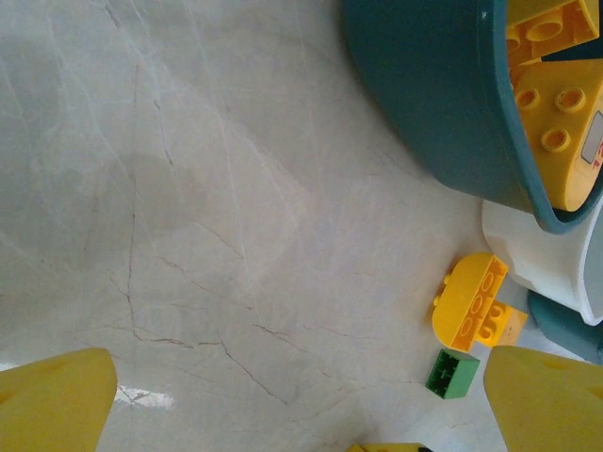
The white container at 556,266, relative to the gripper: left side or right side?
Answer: It's right for the white container at 556,266.
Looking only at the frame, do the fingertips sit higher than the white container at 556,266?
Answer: Nope.
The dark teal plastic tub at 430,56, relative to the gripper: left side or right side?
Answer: It's right for the dark teal plastic tub at 430,56.
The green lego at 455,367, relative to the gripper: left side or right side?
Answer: It's right for the green lego at 455,367.
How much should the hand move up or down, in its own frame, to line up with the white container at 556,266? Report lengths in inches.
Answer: For the arm to point straight at the white container at 556,266, its up/down shift in the end effector's frame is 1.5 inches down.
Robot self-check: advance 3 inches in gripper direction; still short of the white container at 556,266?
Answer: yep
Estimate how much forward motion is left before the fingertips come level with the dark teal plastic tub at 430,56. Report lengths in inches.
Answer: About 1.9 inches along the axis.
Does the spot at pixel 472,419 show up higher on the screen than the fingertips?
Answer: Nope.
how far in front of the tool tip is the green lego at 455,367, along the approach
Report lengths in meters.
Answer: Approximately 0.123 meters.
